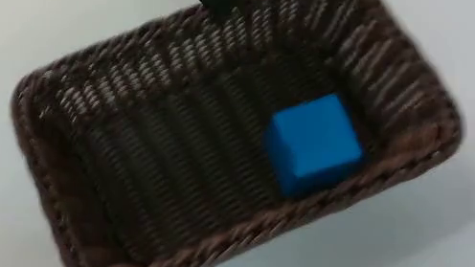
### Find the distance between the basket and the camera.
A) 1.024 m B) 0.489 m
B)

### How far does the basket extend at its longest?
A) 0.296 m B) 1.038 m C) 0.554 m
A)

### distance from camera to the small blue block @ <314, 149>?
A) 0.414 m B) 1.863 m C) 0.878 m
A)

